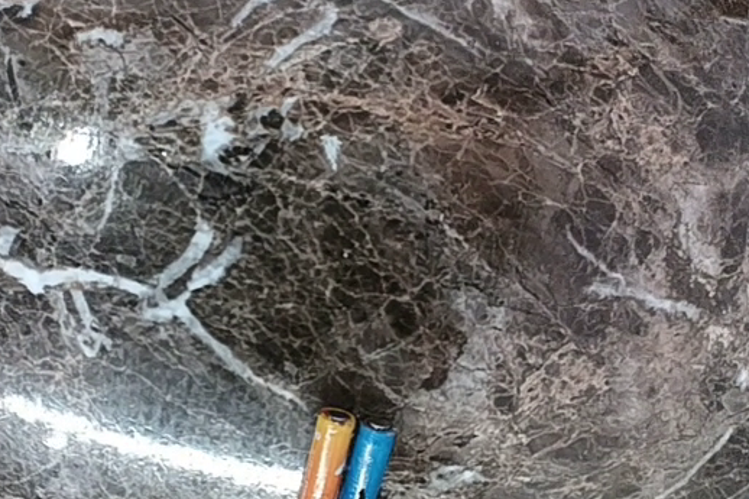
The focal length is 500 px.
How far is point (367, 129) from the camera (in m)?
0.124
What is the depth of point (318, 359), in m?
0.134
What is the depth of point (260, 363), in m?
0.135
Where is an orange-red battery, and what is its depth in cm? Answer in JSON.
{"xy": [324, 476], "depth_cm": 13.0}
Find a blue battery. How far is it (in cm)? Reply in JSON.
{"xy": [362, 483], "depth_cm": 13.0}
